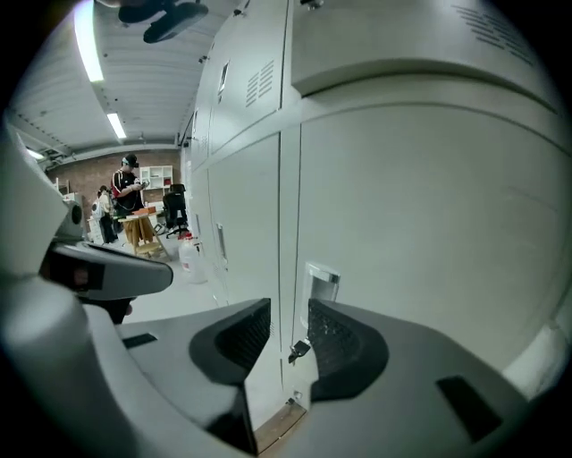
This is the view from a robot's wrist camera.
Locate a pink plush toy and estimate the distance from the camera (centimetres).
I can't find the pink plush toy in this picture.
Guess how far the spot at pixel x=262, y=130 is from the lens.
The picture puts the spot at pixel x=262, y=130 at a depth of 15.0 centimetres.
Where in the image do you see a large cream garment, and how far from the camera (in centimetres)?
I don't see any large cream garment in this image.
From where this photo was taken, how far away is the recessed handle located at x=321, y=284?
In camera coordinates, the recessed handle located at x=321, y=284 has a depth of 13.5 centimetres.
